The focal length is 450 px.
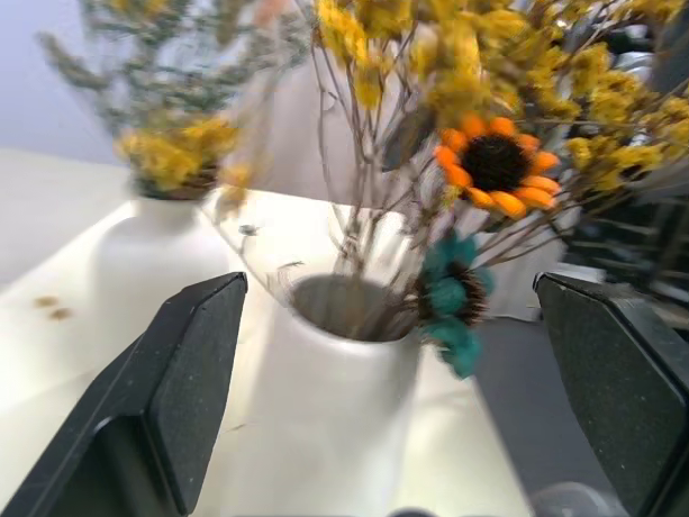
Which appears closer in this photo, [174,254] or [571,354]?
[571,354]

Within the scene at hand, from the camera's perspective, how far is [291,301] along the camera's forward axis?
0.606 feet

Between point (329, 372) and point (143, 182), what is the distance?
0.492ft

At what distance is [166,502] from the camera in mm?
67

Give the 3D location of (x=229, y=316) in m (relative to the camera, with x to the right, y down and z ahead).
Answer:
(-0.024, 0.012, 0.092)

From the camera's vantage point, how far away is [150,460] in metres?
0.062

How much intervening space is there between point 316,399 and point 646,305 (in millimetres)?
110

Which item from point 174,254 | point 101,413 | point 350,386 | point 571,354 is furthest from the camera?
point 174,254

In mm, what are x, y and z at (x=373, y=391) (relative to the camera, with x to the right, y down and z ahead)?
(10, 47, 156)

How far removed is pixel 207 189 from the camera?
0.244 m

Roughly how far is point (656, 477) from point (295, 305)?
5.46 inches

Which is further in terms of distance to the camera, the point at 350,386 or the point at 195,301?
the point at 350,386

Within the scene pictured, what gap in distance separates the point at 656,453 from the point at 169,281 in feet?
0.755

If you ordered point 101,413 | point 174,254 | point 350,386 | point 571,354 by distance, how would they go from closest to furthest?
point 101,413, point 571,354, point 350,386, point 174,254

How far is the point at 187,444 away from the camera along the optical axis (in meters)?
0.068

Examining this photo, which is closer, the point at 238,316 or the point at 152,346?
the point at 152,346

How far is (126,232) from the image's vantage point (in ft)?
0.782

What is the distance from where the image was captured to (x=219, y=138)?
0.746 feet

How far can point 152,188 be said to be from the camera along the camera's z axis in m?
0.231

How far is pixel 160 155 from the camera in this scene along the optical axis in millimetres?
218

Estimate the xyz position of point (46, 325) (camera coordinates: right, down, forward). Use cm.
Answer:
(-23.1, 5.2, 34.2)

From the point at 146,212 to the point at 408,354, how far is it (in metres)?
0.163

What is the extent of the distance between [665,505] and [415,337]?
105mm
